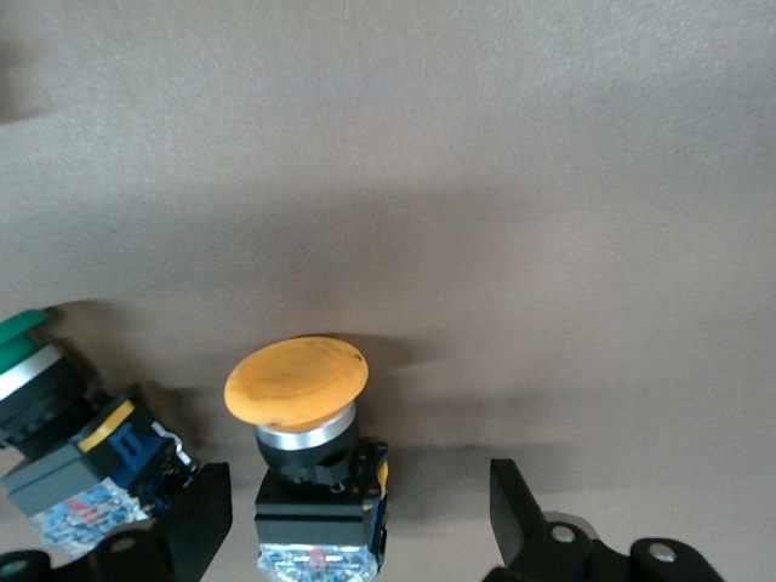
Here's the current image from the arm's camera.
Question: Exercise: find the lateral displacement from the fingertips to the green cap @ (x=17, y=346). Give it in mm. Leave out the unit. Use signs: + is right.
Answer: -99

